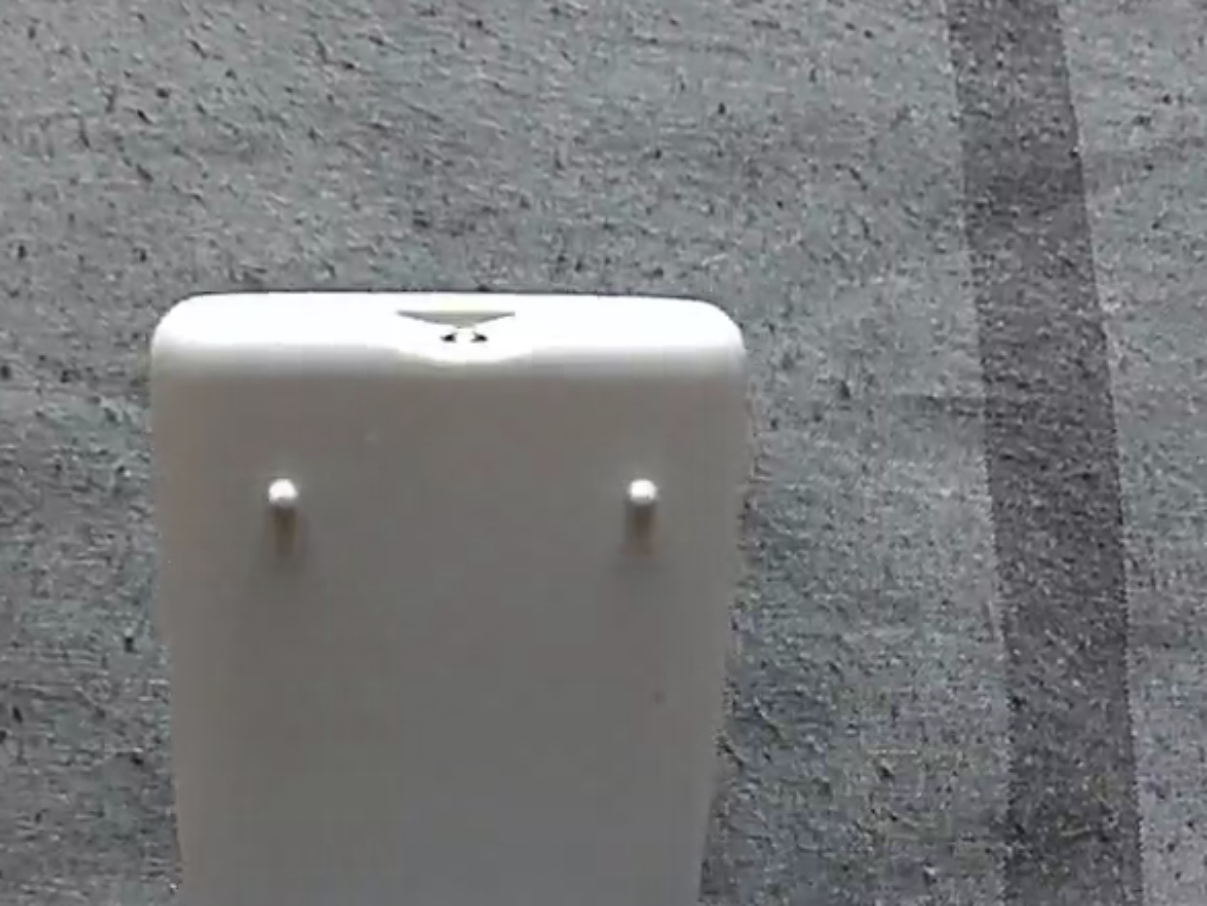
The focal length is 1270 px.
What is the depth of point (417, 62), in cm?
22.8
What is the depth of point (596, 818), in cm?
10.0
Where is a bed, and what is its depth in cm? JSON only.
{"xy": [1084, 126], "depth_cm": 22.3}
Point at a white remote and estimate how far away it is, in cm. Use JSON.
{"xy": [448, 845], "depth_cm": 9.9}
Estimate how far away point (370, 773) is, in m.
0.098
